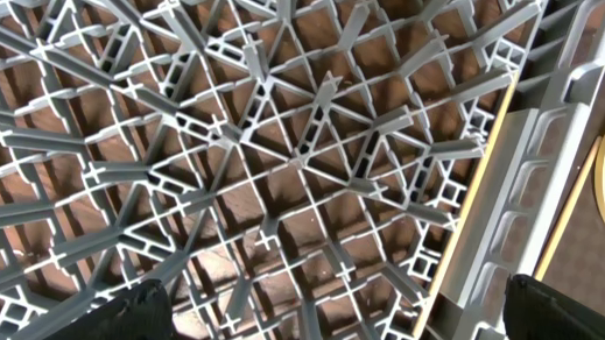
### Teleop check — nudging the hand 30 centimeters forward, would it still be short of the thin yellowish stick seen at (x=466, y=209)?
Nope.

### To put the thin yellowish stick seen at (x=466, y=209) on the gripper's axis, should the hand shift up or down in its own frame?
Down.

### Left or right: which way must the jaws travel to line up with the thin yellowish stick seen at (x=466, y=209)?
Right.

